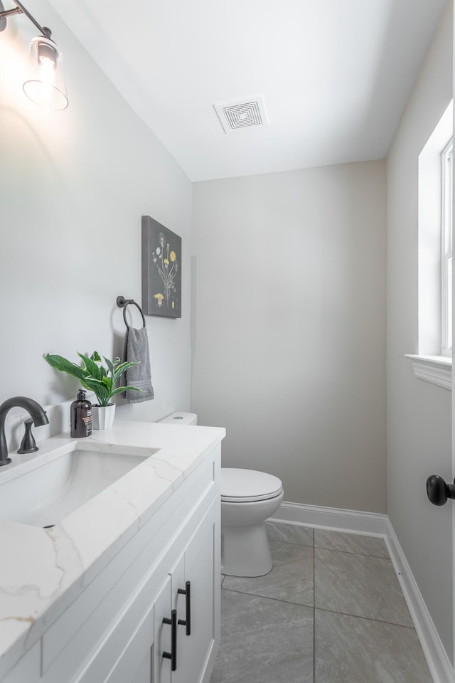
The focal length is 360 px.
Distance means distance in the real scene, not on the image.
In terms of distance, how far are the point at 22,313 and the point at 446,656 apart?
1.79 metres

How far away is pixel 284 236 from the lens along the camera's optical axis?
7.92ft

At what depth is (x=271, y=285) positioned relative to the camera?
2.43 meters

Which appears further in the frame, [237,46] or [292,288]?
[292,288]

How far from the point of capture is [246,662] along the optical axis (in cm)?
137

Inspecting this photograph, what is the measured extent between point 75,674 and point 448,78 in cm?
182

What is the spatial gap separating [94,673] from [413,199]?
6.26 feet

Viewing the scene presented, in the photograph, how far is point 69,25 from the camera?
4.39ft

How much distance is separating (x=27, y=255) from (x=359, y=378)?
75.5 inches

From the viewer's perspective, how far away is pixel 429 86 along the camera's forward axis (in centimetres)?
144

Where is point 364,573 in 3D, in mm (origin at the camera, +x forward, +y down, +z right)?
(1874, 1190, 704)

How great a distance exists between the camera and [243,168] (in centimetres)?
240

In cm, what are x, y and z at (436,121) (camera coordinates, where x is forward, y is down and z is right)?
(137, -82, 78)

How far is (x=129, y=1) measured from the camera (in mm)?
1244

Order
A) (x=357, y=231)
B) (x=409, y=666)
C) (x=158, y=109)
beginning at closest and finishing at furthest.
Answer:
(x=409, y=666) < (x=158, y=109) < (x=357, y=231)

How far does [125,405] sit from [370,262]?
5.49ft

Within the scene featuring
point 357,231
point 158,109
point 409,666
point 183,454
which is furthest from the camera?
point 357,231

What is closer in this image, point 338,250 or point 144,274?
point 144,274

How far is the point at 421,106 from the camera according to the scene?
5.07 ft

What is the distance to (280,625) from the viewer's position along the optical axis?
1543 millimetres

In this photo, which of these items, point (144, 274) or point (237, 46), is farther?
point (144, 274)

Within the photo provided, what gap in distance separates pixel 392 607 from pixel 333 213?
2.12m

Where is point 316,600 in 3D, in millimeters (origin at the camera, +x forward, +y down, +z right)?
(1677, 1193, 407)
